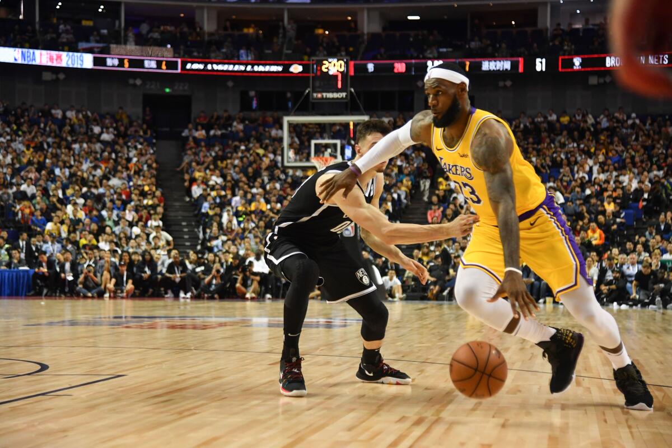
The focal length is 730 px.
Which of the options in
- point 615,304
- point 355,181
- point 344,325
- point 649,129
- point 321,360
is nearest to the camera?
point 355,181

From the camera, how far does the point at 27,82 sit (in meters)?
33.1

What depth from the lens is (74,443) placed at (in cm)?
353

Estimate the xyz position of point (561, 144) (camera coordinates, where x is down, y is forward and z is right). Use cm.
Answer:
(-296, 2742, 843)

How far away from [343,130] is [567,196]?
9093 mm

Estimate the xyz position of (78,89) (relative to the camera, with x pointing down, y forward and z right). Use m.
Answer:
(-6.17, 33.75, -11.87)

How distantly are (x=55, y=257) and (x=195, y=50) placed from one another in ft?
49.7

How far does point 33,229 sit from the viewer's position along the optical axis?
21328 mm

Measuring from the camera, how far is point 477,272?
15.8 ft

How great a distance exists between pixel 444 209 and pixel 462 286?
17.7 m

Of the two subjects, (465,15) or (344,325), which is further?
(465,15)

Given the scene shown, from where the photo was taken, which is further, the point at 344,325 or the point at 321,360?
the point at 344,325

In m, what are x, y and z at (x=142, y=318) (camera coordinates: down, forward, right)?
(1.55, 11.95, -3.15)

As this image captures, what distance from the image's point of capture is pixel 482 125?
4.50m

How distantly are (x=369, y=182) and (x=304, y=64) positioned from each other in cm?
2698

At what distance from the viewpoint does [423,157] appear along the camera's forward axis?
28062mm

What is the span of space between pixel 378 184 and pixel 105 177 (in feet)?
69.3

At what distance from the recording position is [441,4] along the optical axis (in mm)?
33750

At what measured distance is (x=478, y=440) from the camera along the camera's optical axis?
3734 millimetres

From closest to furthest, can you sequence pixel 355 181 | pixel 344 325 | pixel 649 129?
pixel 355 181 < pixel 344 325 < pixel 649 129

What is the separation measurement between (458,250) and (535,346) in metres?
10.6

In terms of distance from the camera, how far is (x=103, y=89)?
112ft

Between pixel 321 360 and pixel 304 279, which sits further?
pixel 321 360
